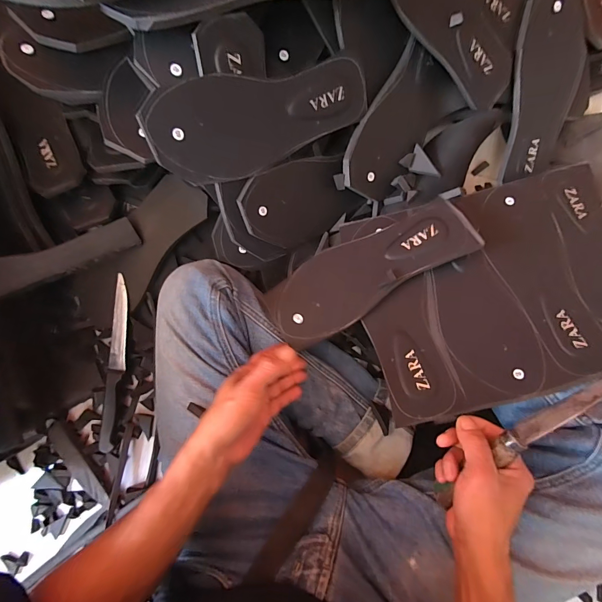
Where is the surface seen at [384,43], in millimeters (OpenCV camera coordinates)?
(102, -315, 417)

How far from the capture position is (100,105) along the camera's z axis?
37.3 centimetres

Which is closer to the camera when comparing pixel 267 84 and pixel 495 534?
pixel 495 534

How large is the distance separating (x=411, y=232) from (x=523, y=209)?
15.7 cm

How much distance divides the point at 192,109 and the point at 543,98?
463 millimetres

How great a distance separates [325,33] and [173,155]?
9.03 inches

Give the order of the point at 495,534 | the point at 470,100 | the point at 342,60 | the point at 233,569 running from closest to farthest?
the point at 495,534 → the point at 233,569 → the point at 342,60 → the point at 470,100

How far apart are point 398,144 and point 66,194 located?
1.525 feet

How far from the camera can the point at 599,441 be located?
1.083ft

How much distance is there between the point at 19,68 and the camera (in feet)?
1.215

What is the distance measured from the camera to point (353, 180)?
1.441 feet

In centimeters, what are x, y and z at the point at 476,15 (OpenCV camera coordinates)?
(21.4, -34.9, 41.6)

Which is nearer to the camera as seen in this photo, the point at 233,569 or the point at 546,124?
the point at 233,569

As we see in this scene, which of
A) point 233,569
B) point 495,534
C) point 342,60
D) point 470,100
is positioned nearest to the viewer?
point 495,534

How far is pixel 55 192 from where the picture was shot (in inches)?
17.58

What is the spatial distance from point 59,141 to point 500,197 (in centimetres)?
59.4

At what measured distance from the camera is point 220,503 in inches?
14.95

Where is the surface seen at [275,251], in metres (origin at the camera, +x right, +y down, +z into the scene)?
(-0.034, -0.066, 0.456)

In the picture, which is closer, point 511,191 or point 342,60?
point 342,60

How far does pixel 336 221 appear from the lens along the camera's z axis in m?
0.473

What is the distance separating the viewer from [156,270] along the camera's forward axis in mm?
491

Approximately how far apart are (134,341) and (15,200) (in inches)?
9.76

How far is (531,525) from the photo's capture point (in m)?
0.334
